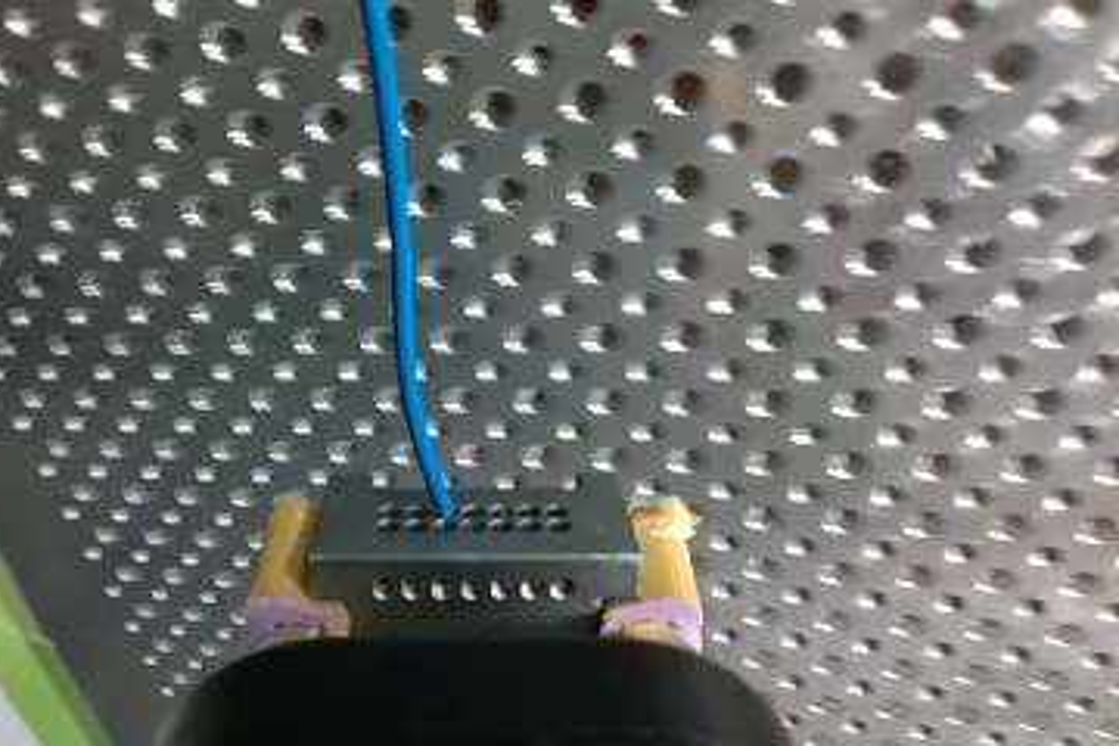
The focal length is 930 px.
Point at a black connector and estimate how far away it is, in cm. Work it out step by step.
Position in the image: (470, 567)
Endpoints: (309, 553), (638, 553)
Span in the image = 638 - 309 = 329 px
Real span ≈ 4.0 cm
Distance from the camera = focal length · real span / span in the image = 930 · 4.0 / 329 = 11.3 cm
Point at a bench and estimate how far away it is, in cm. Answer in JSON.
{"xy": [812, 312], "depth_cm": 21.8}
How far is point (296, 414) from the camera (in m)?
0.28
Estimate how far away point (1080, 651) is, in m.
0.26
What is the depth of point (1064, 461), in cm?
22.6
